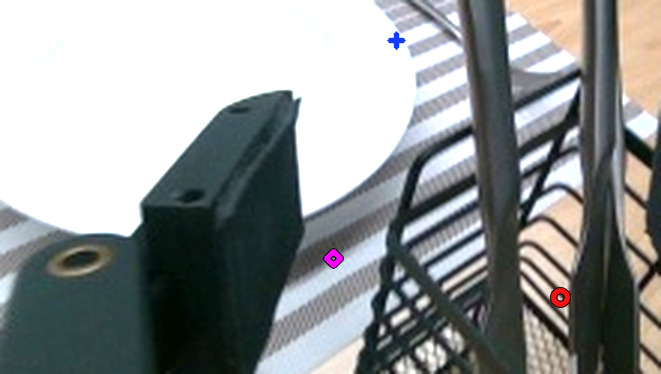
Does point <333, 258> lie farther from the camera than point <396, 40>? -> No.
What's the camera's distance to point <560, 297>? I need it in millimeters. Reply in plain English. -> The camera is separated from point <560, 297> by 284 millimeters.
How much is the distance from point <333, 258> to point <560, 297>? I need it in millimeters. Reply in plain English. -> Measured point to point, point <333, 258> and point <560, 297> are 104 millimeters apart.
